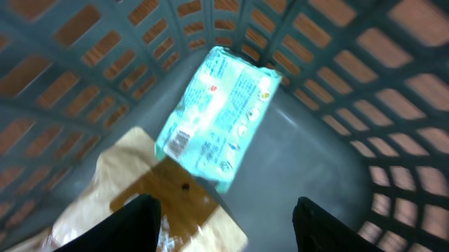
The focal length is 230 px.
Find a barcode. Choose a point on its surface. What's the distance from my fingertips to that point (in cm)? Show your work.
Where the fingertips would meet: at (223, 207), depth ≈ 9.5 cm
Barcode: at (178, 143), depth ≈ 20.4 cm
Ahead = object depth - fingertip depth = 20.4 - 9.5 = 10.9 cm
Right of the fingertips ≈ -4.1 cm
Down from the fingertips ≈ -1.9 cm
Distance = √(ahead² + right² + down²) = √(10.9² + (-4.1)² + (-1.9)²) = 11.8 cm
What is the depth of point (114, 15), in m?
0.129
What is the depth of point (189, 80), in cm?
22.7
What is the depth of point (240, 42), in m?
0.204
